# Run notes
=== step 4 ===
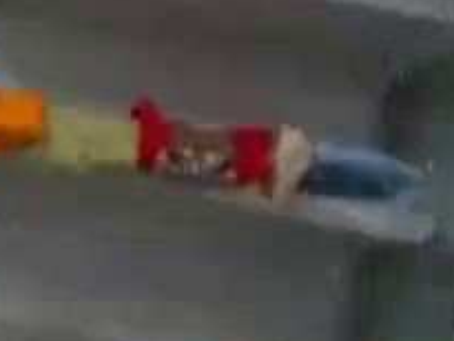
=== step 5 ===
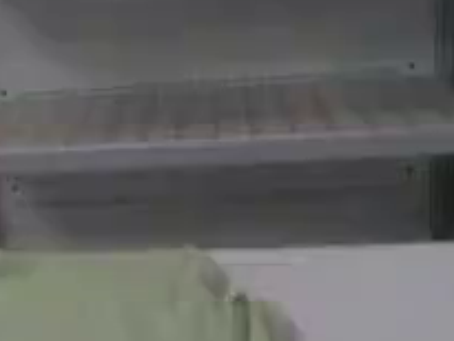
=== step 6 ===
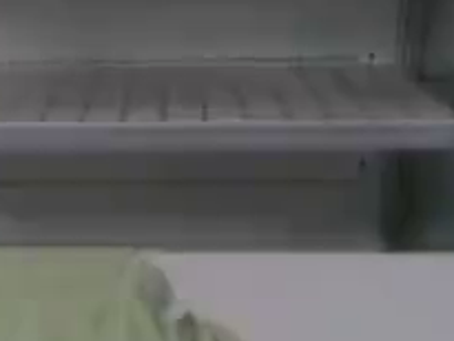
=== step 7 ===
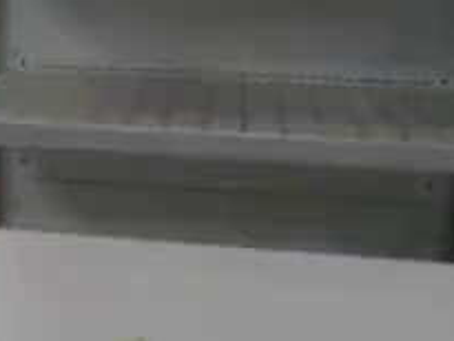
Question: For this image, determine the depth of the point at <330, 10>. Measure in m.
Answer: 1.37 meters.

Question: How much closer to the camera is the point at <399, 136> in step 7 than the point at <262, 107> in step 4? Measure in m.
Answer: 0.41 meters.

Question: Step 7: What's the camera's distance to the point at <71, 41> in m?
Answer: 1.40 meters.

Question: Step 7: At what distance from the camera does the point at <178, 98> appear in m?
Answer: 1.24 meters.

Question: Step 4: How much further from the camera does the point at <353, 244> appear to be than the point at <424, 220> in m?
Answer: 0.29 meters.

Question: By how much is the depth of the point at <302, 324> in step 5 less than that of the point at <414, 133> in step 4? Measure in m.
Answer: 0.89 meters.

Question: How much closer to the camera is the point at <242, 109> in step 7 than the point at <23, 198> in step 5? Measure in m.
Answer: 0.29 meters.

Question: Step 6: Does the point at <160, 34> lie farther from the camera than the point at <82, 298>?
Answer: Yes.

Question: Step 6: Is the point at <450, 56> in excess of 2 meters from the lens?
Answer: No.

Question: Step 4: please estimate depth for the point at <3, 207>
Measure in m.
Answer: 1.45 meters.

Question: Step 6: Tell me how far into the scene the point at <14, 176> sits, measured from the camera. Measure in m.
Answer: 1.37 meters.

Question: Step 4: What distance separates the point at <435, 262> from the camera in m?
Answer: 1.18 meters.

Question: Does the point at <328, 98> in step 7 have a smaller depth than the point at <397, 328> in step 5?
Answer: No.

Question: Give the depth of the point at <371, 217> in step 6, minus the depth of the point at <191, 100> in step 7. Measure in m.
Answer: 0.20 meters.

